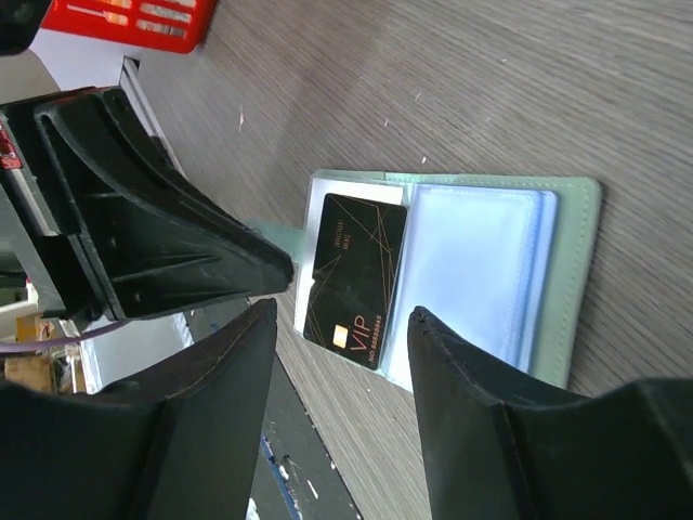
Camera-to-dark card range? Give it in cm. Digits only. -> 22.2
Could you tell me how long the dark card is in the real world? Give it in cm. Digits only. -> 8.4
